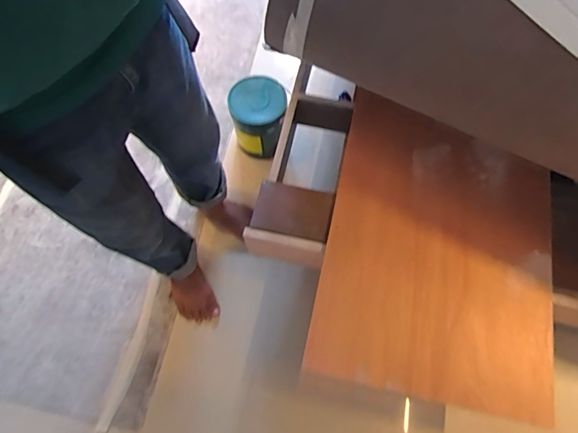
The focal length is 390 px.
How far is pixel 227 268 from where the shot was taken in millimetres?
1163

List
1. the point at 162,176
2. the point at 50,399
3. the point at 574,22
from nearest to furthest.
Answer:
the point at 574,22 < the point at 50,399 < the point at 162,176

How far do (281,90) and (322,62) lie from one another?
12.97 inches

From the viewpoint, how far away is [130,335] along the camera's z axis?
1.08m

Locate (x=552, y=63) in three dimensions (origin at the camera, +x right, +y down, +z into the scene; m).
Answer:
(0.327, -0.190, 0.489)

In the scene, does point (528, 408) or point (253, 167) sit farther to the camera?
point (253, 167)

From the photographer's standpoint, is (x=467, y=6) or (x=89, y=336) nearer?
(x=467, y=6)

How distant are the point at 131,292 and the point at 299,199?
57.2cm

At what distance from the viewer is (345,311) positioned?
2.587ft

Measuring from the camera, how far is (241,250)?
117.8 centimetres

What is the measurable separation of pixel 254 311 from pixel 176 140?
0.55m

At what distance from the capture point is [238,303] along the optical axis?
112.1 cm

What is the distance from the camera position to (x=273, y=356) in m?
1.04

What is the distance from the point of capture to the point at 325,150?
122.3 centimetres

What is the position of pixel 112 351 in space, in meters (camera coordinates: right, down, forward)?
(-0.477, 0.366, 1.068)

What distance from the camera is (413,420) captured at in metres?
0.98

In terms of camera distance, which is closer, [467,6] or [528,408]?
[467,6]

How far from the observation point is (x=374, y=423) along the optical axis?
1.03m

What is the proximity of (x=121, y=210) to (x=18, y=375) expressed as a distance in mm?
706

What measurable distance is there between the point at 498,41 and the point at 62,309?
1198 millimetres

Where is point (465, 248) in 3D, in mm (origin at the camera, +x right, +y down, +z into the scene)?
(371, 68, 830)

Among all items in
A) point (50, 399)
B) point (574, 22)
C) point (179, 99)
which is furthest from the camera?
point (50, 399)

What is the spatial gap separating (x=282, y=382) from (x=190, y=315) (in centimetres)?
30.9
